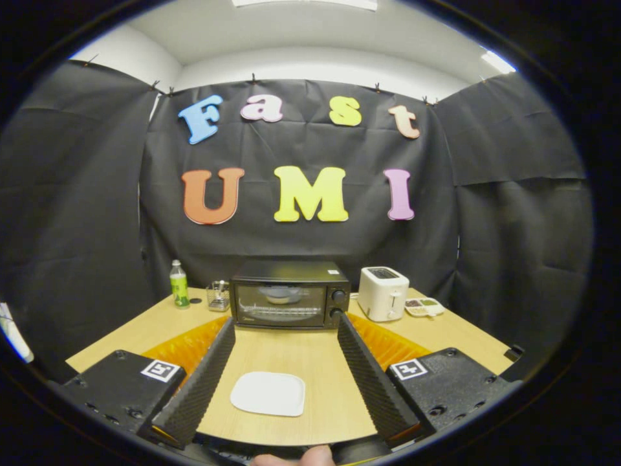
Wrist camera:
From where this photo was taken, how far away is the spot at pixel (240, 273), in m? Roughly is fine. Digits only.
0.58
So which is further, the white toaster @ (382, 292) or the empty white square plate @ (268, 393)?
white toaster
The black toaster oven @ (289, 294) further away than the spot at pixel (355, 246)?
no
Estimate the true distance between the small compartment tray @ (424, 307) and the green bottle @ (179, 284). Give it in m. Roughly is fine. Digits only.
0.89
Farther one, the wooden table @ (288, 362) or the small compartment tray @ (424, 307)?
small compartment tray
